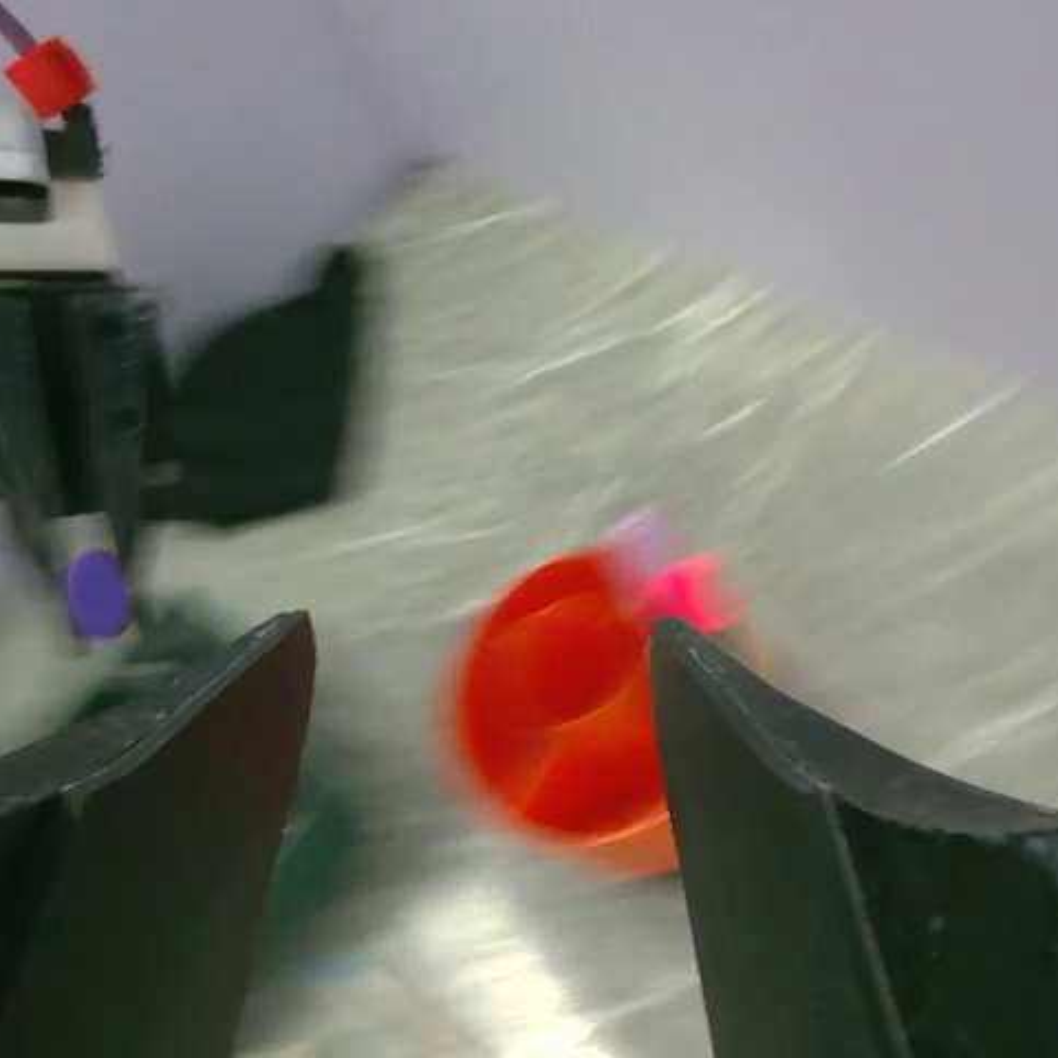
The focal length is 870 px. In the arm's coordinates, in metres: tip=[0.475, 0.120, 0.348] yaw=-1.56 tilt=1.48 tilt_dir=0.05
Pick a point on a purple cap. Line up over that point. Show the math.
Purple cap: at (98, 594)
Where the gripper would land: (819, 932)
Error right in the picture ≈ -0.166 m
Error up in the picture ≈ 0.071 m
Picture right, in the arm's axes = (cos(yaw), sin(yaw)) = (cos(-1.56), sin(-1.56)) = (0.011, -1.000)
Picture up, in the arm's axes = (-sin(yaw), cos(yaw)) = (1.000, 0.011)
Move = error right × picture right + error up × picture up = -0.166 × (0.011, -1.000) + 0.071 × (1.000, 0.011) = (0.069, 0.167) m
Target = tip + move = (0.475, 0.120) + (0.069, 0.167) = (0.544, 0.287) m
Distance to move = √(0.069² + 0.167²) = 0.181 m
Lined up before moving (within 0.02 m)? 0.181 ≥ 0.02, so no
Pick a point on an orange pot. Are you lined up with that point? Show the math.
Orange pot: at (552, 704)
Where the gripper would land: (819, 932)
Error right in the picture ≈ -0.088 m
Error up in the picture ≈ 0.091 m
Picture right, in the arm's axes = (cos(yaw), sin(yaw)) = (cos(-1.56), sin(-1.56)) = (0.011, -1.000)
Picture up, in the arm's axes = (-sin(yaw), cos(yaw)) = (1.000, 0.011)
Move = error right × picture right + error up × picture up = -0.088 × (0.011, -1.000) + 0.091 × (1.000, 0.011) = (0.090, 0.089) m
Target = tip + move = (0.475, 0.120) + (0.090, 0.089) = (0.565, 0.209) m
Distance to move = √(0.090² + 0.089²) = 0.127 m
Lined up (within 0.02 m)? 0.127 ≥ 0.02, so no
